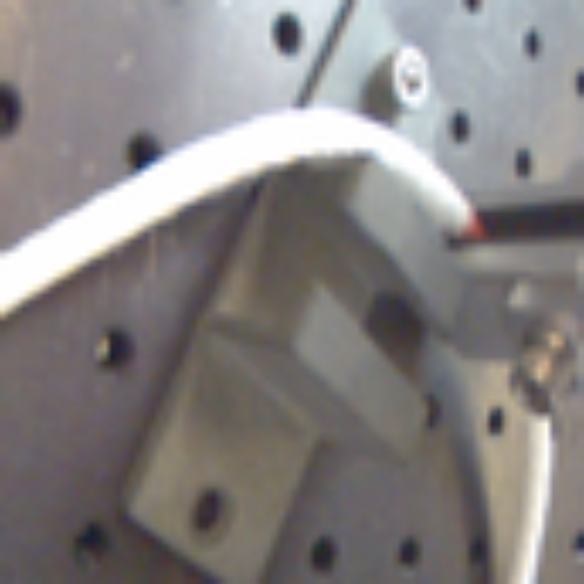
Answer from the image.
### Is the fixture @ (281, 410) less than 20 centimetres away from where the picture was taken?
yep

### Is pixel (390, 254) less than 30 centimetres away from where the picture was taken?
yep

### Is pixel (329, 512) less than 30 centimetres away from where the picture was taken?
yep

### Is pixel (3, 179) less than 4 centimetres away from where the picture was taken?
nope

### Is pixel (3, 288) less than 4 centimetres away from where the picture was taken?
nope

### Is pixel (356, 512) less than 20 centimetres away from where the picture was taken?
yep

